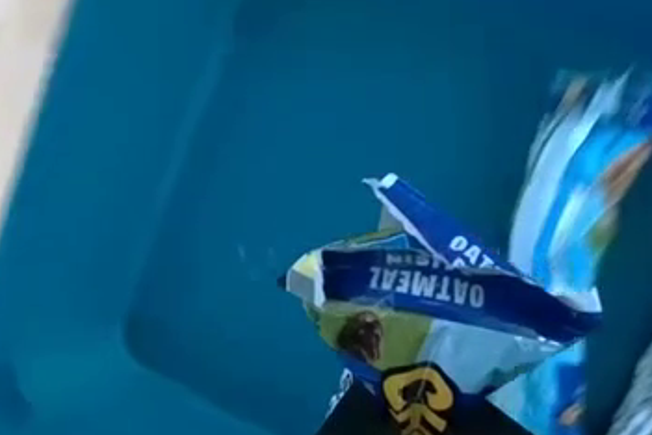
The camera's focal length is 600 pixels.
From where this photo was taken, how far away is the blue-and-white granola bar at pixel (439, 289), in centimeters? 9.0 cm
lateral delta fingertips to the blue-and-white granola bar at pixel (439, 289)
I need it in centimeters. right 0.5 cm
